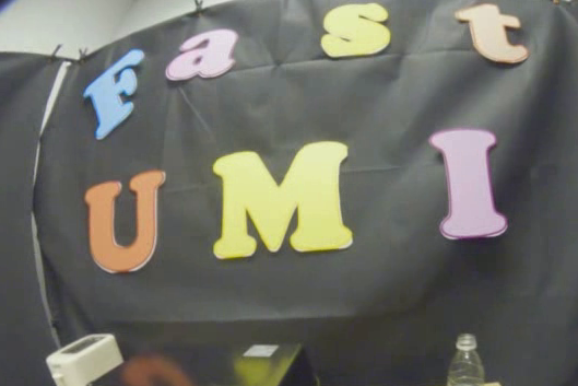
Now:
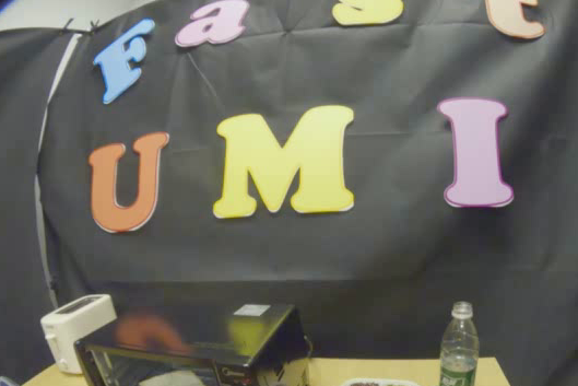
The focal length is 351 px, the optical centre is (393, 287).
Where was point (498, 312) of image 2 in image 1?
[500, 338]
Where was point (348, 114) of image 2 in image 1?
[341, 150]
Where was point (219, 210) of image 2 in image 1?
[219, 250]
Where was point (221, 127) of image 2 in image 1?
[216, 165]
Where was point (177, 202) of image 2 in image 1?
[177, 243]
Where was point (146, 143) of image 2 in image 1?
[143, 182]
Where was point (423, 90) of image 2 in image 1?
[414, 122]
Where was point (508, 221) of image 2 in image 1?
[503, 249]
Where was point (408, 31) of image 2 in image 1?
[396, 61]
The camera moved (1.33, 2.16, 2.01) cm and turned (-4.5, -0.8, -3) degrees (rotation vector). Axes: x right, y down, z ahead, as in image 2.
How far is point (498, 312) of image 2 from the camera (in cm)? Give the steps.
In image 1: (500, 338)
Lens distortion: too large to triangulate
Depth by eye ≈ 81.1 cm
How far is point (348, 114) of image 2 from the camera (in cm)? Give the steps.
In image 1: (341, 150)
Lens distortion: too large to triangulate
Depth by eye ≈ 70.8 cm
